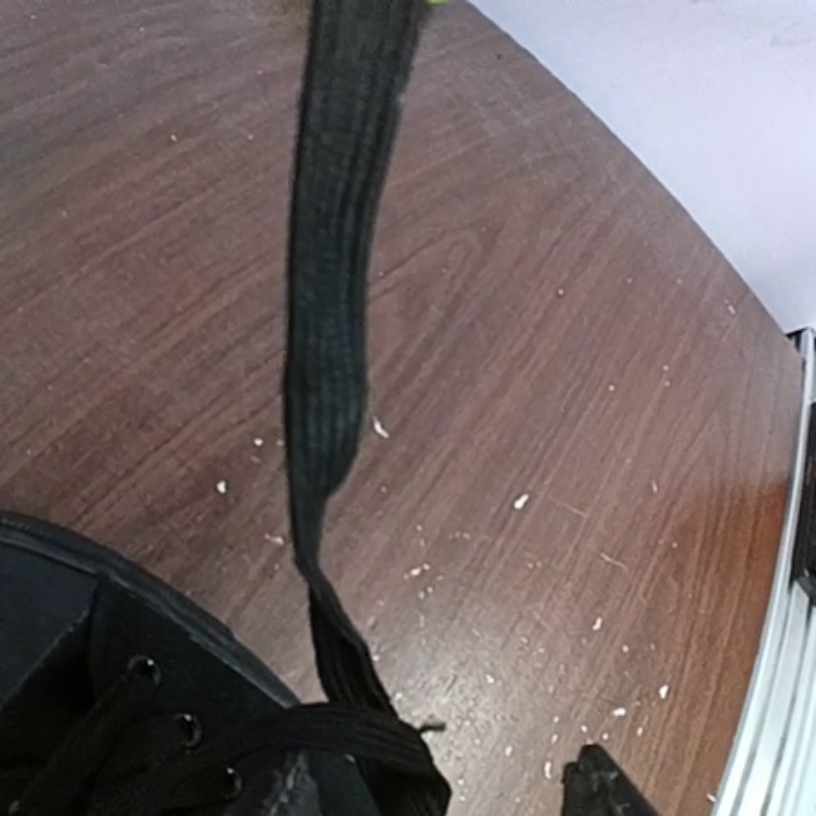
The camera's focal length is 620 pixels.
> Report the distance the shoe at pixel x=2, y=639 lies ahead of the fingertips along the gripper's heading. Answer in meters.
Approx. 0.018 m.
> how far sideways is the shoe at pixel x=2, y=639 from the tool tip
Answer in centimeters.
Something like 9.7 cm to the left.
